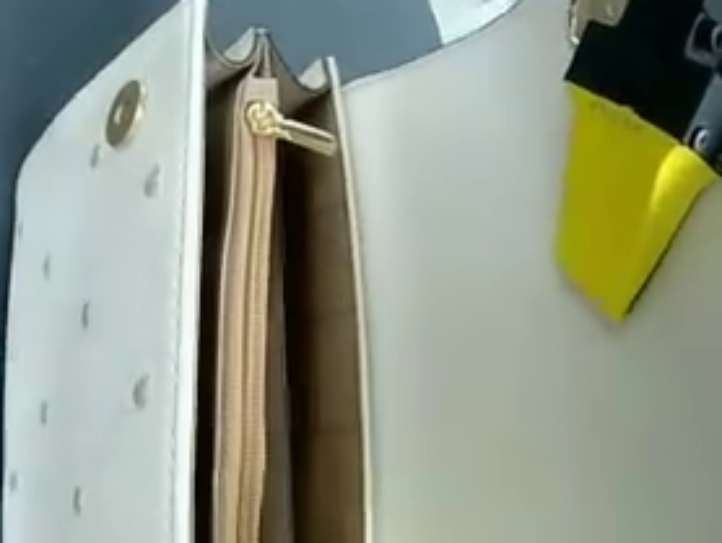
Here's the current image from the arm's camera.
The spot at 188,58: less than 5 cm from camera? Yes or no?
no
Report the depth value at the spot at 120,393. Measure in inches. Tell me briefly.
In camera coordinates, the spot at 120,393 has a depth of 4.2 in.
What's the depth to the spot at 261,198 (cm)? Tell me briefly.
In camera coordinates, the spot at 261,198 has a depth of 11.9 cm.
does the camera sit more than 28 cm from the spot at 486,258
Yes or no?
no
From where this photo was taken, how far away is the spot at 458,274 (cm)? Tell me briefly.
From where the picture was taken, the spot at 458,274 is about 13.6 cm away.
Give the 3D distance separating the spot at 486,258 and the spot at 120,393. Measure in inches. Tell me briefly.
The spot at 120,393 lies at a distance from the spot at 486,258 of about 3.5 in.
